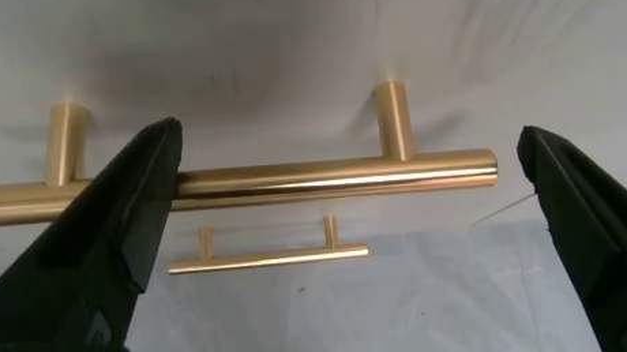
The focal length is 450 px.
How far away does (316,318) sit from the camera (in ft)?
1.661

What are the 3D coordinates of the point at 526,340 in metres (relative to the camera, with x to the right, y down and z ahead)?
(0.240, 0.184, 0.512)

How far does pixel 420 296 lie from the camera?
1.701 feet

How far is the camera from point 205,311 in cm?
50.3

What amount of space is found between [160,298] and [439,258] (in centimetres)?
31.8

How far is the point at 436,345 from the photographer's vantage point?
1.655 feet

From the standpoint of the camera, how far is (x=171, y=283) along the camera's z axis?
1.667ft

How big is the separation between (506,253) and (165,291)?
1.297 ft

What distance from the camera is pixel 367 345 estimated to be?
501 mm

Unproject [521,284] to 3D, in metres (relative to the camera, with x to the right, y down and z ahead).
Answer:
(0.244, 0.126, 0.530)

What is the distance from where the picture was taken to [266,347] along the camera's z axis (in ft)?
1.626

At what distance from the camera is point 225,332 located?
498 mm

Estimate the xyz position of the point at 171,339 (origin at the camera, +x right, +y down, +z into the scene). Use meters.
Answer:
(-0.151, 0.173, 0.494)

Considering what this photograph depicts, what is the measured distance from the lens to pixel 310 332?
502mm

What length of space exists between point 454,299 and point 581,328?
150 mm
